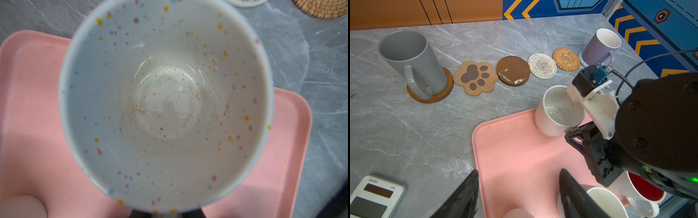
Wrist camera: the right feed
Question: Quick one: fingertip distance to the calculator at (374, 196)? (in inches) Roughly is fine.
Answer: 12 inches.

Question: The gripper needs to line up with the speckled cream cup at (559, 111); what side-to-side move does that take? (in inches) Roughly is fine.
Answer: 4 inches to the right.

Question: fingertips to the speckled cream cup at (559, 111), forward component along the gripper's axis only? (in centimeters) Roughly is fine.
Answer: 23 centimeters.

